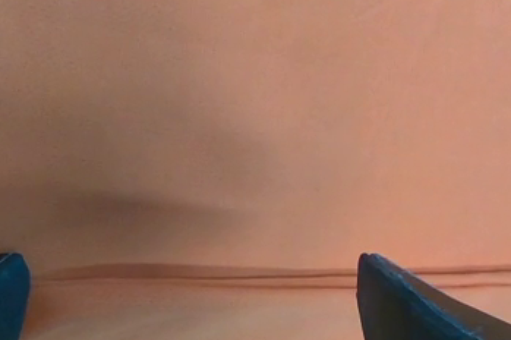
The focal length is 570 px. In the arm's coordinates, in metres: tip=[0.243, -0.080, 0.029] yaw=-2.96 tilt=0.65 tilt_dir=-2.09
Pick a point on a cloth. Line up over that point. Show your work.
Cloth: pixel (183, 59)
Spot straight below the gripper: (156, 228)
Error right in the picture ≈ 0.008 m
Error up in the picture ≈ 0.049 m
Picture right, in the arm's axes = (cos(yaw), sin(yaw)) = (cos(-2.96), sin(-2.96)) = (-0.984, -0.181)
Picture up, in the arm's axes = (-sin(yaw), cos(yaw)) = (0.181, -0.984)
Move = error right * picture right + error up * picture up = 0.008 * (-0.984, -0.181) + 0.049 * (0.181, -0.984) = (0.001, -0.050) m
Goal = tip + move = (0.243, -0.080) + (0.001, -0.050) = (0.244, -0.130) m
Length of the move = sqrt(0.001^2 + (-0.050)^2) = 0.050 m
Lined up before moving (within 0.02 m)? 0.050 >= 0.02, so no
